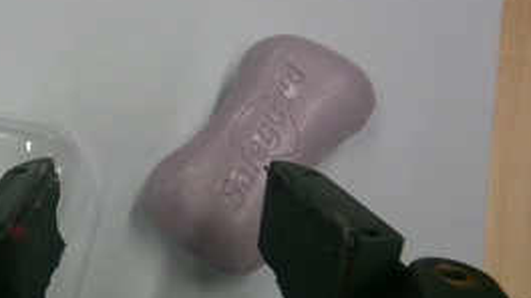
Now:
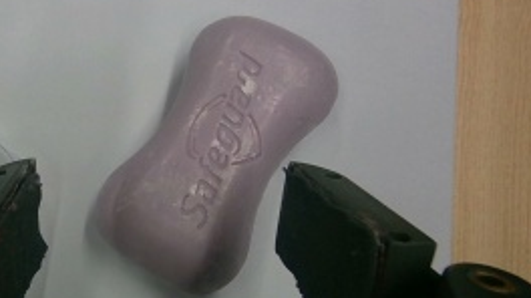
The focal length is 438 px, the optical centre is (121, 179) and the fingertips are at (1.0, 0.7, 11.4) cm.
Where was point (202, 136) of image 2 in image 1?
[244, 130]
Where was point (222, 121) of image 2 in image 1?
[264, 119]
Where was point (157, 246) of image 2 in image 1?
[196, 224]
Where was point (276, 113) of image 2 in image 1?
[314, 116]
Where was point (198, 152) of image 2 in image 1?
[240, 143]
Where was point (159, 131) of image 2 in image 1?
[208, 126]
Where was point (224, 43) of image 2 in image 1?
[271, 54]
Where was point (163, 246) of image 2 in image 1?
[202, 224]
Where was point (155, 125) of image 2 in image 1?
[206, 121]
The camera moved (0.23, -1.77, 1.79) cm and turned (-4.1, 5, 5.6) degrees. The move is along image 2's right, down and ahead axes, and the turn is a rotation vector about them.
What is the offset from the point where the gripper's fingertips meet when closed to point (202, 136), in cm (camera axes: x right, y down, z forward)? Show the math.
In image 1: (244, 130)
Lens distortion: small
With the camera's turn undone = (244, 130) rotated by (4.1, -5, -5.6) degrees = (198, 89)
Disparity in y = 89 − 136 = -47 px
Pixels from centre = 89 − 179 = -90 px
Depth = (focal length × move down − pixels from centre × move ahead) / disparity = (438 × (-1.77) − (-90) × 1.79) / (-47) = (-775.26 − (-161.1)) / (-47) = -614.16 / (-47) = 13.1 cm
Right of the camera = (x − centre x) × depth / focal length = (202 − 121) × 13.1 / 438 = 2.4 cm
Down from the camera = (y − centre y) × depth / focal length = (136 − 179) × 13.1 / 438 = -1.3 cm
From the fingertips = (right, down, depth) − fingertips = (2.4, -1.3, 13.1) − (1.0, 0.7, 11.4) = (1.4, -2.0, 1.7) cm
Is that point where the fingertips would close? no
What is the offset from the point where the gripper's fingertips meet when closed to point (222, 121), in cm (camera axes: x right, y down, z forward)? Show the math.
In image 1: (264, 119)
Lens distortion: small
With the camera's turn undone = (264, 119) rotated by (4.1, -5, -5.6) degrees = (217, 77)
Disparity in y = 77 − 121 = -44 px
Pixels from centre = 77 − 179 = -102 px
Depth = (focal length × move down − pixels from centre × move ahead) / disparity = (438 × (-1.77) − (-102) × 1.79) / (-44) = (-775.26 − (-182.58)) / (-44) = -592.68 / (-44) = 13.5 cm
Right of the camera = (x − centre x) × depth / focal length = (222 − 121) × 13.5 / 438 = 3.1 cm
Down from the camera = (y − centre y) × depth / focal length = (121 − 179) × 13.5 / 438 = -1.8 cm
From the fingertips = (right, down, depth) − fingertips = (3.1, -1.8, 13.5) − (1.0, 0.7, 11.4) = (2.1, -2.5, 2.1) cm
Is that point where the fingertips would close? no
